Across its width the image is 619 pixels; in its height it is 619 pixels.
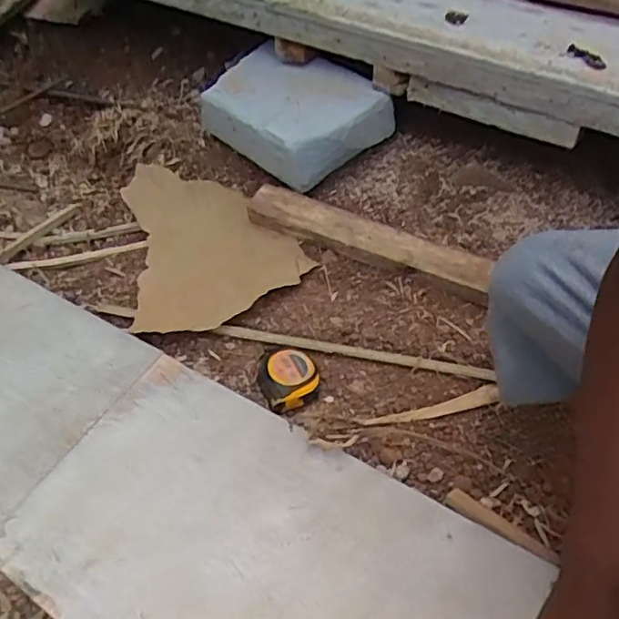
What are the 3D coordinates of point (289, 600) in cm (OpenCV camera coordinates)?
(-1.9, 28.4, 57.5)

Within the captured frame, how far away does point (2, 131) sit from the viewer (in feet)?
4.217

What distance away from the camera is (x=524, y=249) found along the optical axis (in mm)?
596

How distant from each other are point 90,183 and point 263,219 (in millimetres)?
427

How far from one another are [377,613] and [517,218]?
0.613 m

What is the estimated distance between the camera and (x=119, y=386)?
0.758 metres

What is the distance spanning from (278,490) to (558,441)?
0.336 m

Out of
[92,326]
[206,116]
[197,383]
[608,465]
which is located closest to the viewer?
[608,465]

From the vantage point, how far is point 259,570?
0.597m

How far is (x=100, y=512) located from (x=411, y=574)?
13.46 inches

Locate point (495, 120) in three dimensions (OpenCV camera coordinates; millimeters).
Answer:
(262, -265, 828)

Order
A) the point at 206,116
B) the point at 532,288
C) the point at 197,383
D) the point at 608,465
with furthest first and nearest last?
the point at 206,116
the point at 197,383
the point at 532,288
the point at 608,465

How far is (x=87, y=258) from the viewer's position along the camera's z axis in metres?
1.018

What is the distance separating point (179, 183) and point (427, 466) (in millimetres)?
663

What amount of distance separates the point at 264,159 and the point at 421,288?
331mm

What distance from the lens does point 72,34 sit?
1337 mm

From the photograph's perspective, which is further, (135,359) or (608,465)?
(135,359)

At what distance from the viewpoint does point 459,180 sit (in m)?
0.941

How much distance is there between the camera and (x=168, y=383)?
29.55 inches

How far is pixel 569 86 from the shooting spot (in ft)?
2.531

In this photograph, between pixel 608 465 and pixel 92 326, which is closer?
pixel 608 465

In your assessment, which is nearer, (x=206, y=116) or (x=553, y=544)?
(x=553, y=544)

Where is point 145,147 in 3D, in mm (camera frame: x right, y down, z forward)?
(-309, -306, 1109)
